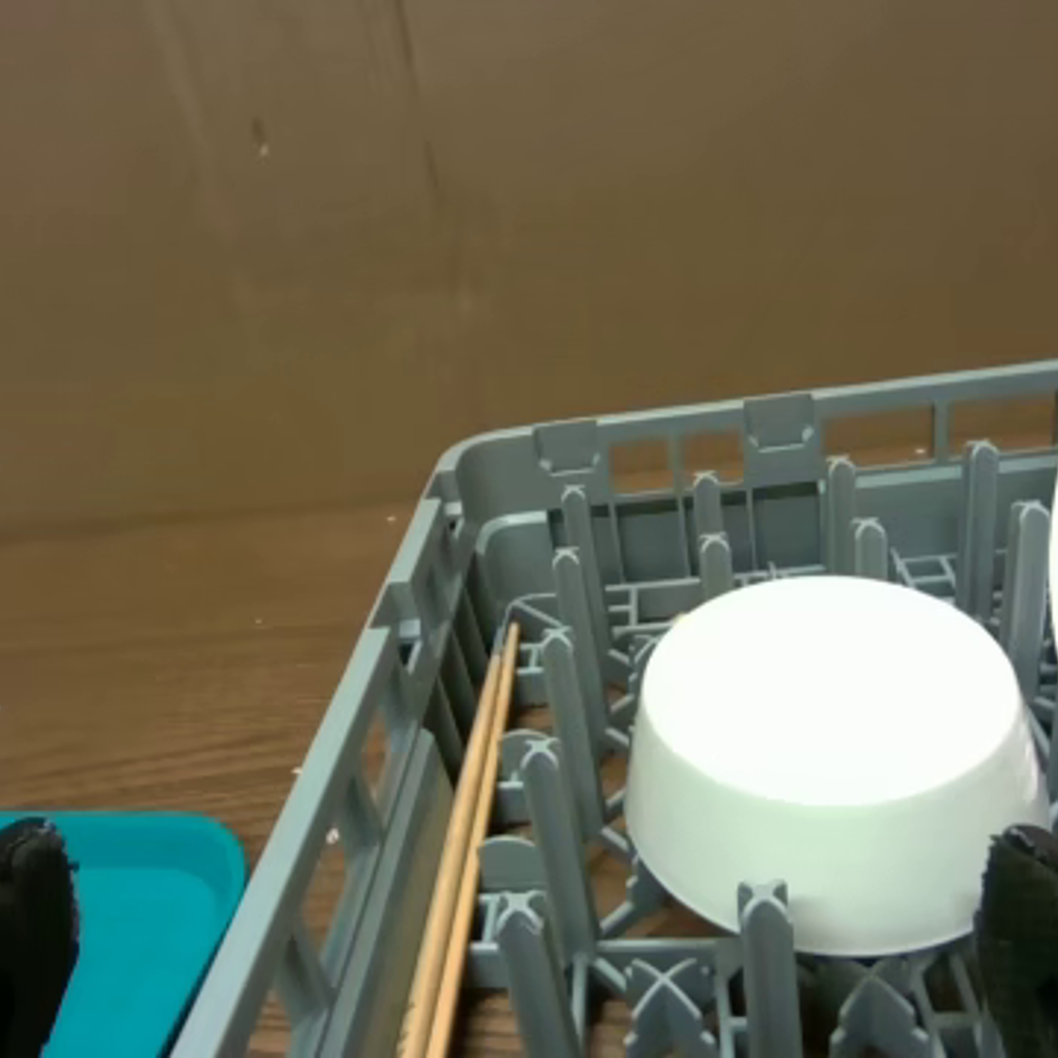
<question>Give me the width of the white bowl @ (836, 768), please.</question>
<answer>0.102 metres.</answer>
<question>Work out how far the white bowl @ (836, 768) is from the camera's viewpoint.</question>
<answer>0.226 metres.</answer>
<question>distance the wooden stick @ (424, 988) and the white bowl @ (836, 768)</question>
<answer>0.132 metres.</answer>
<question>Estimate the camera's range to the wooden stick @ (424, 988).</question>
<answer>0.268 metres.</answer>
